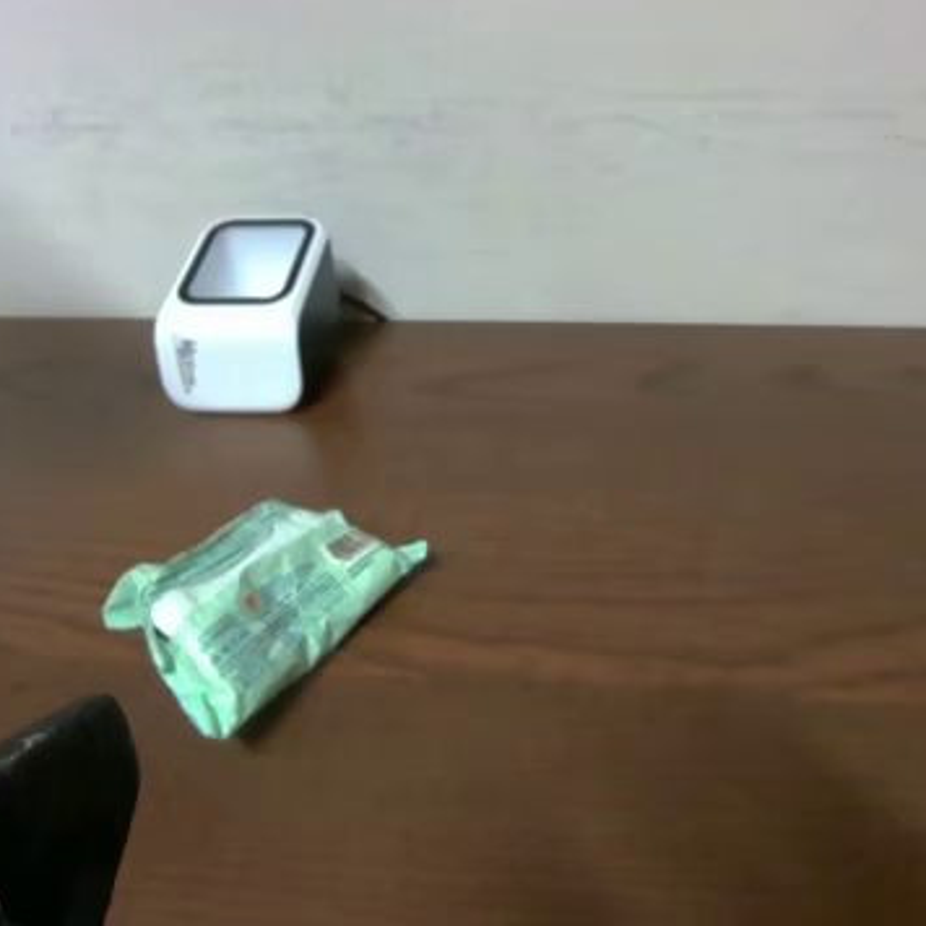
The length of the packet is about 97 millimeters.
Measured from the camera, the packet is 310 millimeters away.
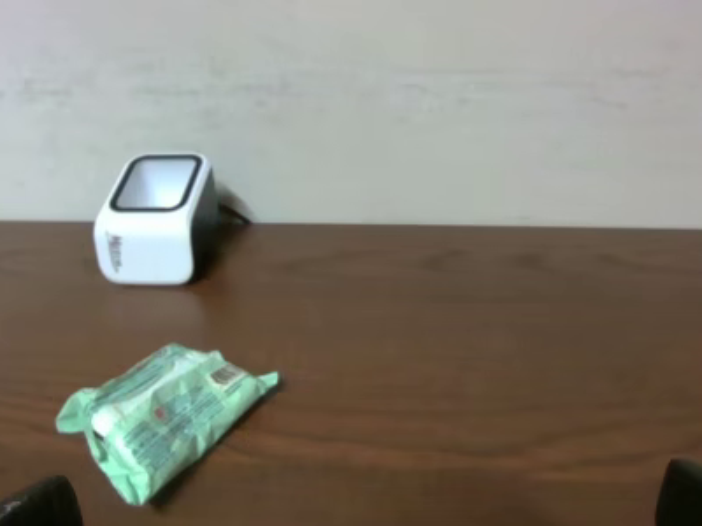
Measured from the camera, the packet is 305 millimeters away.
